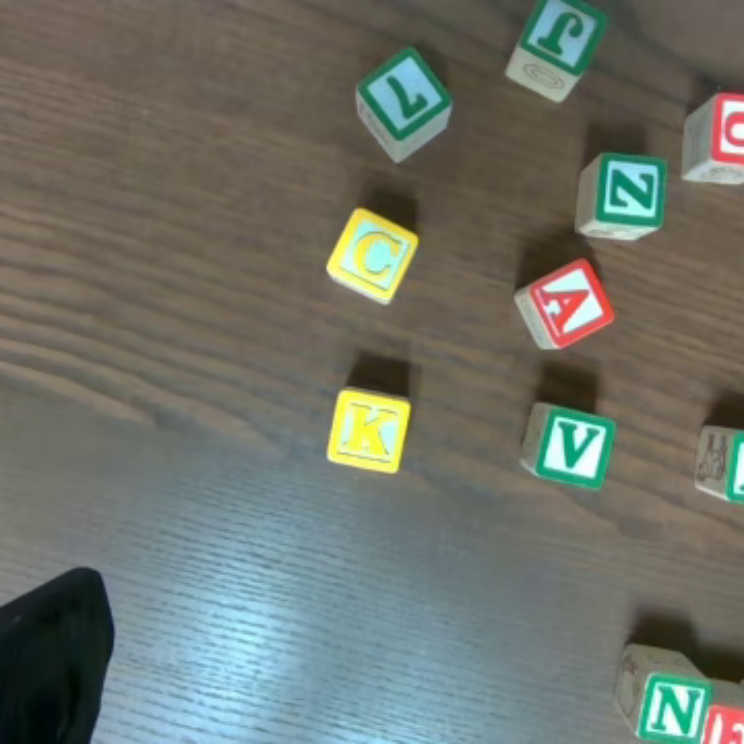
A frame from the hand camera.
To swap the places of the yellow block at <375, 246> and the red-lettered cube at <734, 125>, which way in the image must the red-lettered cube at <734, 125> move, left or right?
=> Left
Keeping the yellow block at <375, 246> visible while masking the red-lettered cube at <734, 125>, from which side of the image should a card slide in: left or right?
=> Right
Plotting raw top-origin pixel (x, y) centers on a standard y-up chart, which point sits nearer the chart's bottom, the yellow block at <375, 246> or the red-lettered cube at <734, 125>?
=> The red-lettered cube
